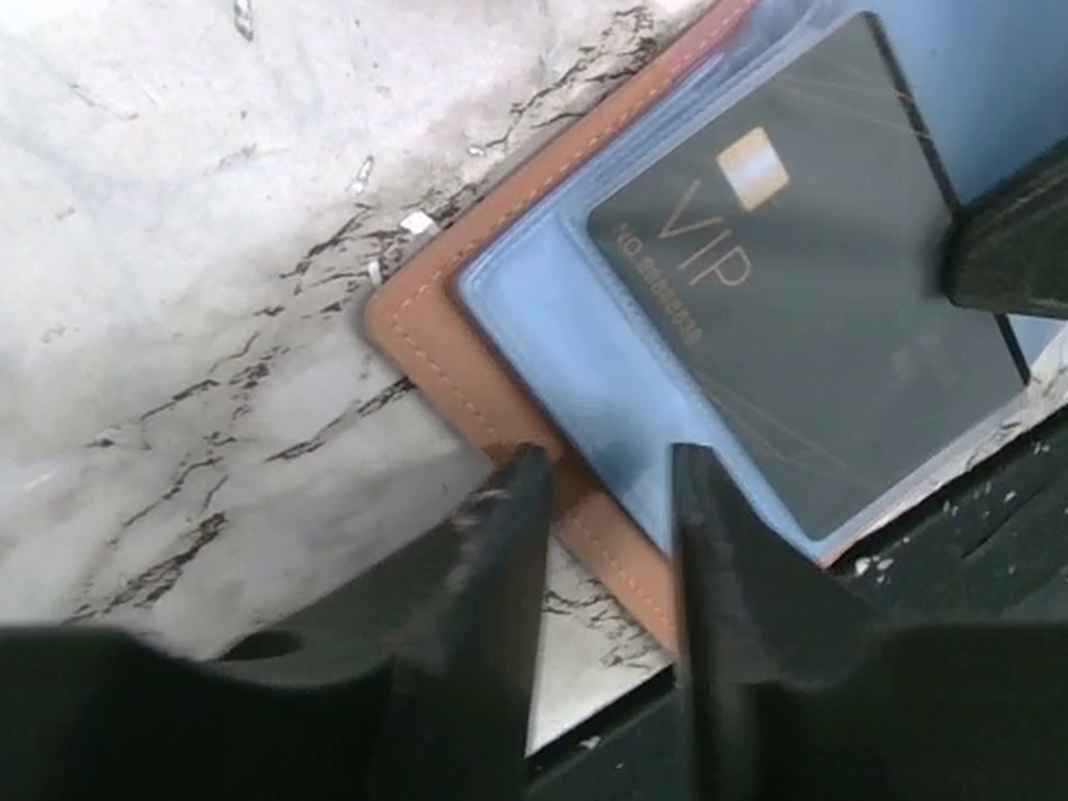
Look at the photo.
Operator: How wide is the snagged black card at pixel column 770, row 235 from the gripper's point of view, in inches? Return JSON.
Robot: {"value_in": 2.3}
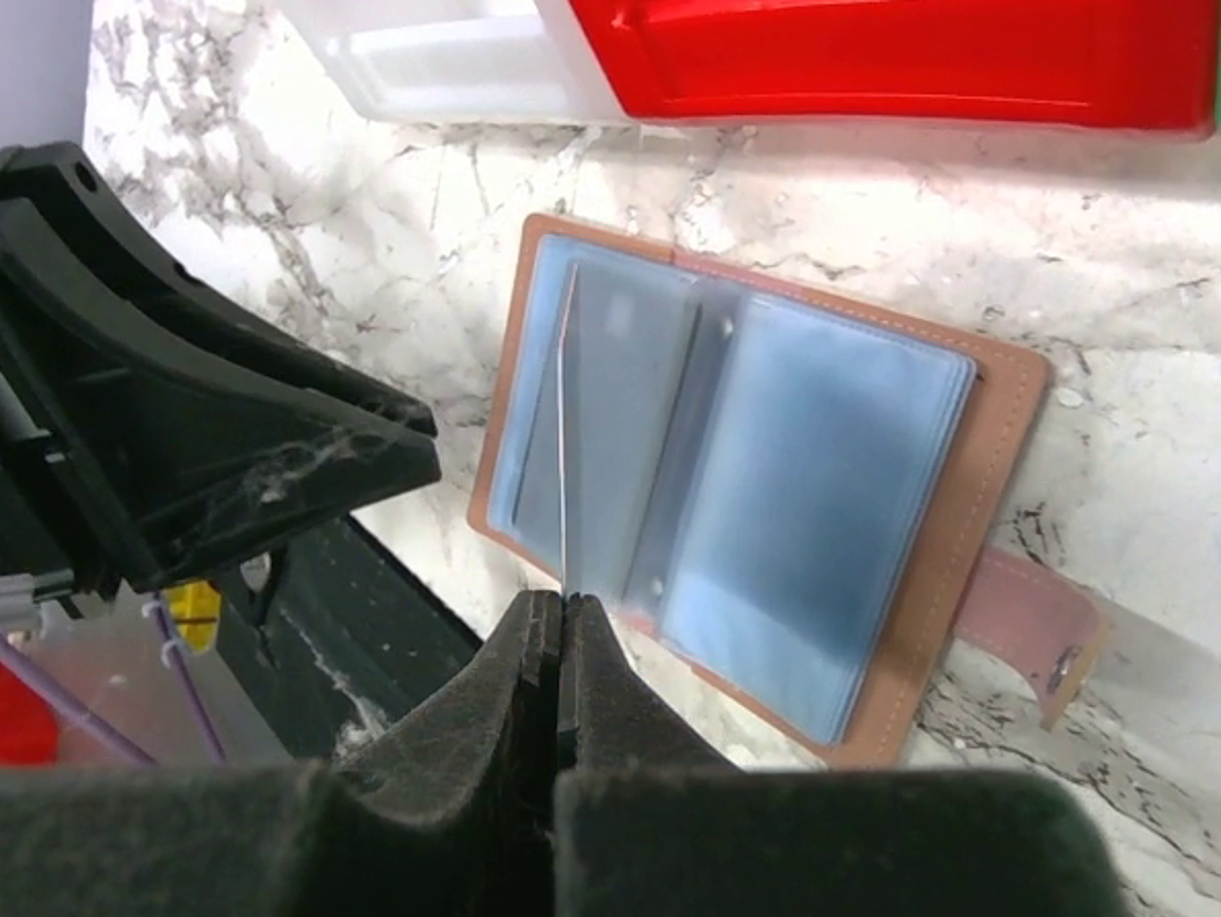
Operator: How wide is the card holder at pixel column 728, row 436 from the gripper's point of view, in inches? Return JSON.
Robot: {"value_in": 3.7}
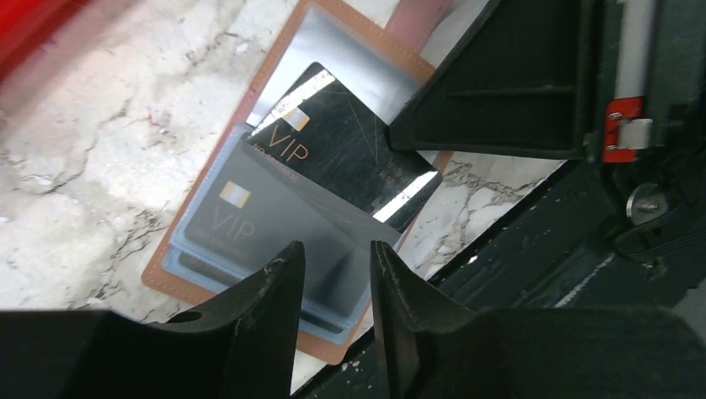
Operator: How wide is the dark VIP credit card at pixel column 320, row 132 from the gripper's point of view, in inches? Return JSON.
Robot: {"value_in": 1.7}
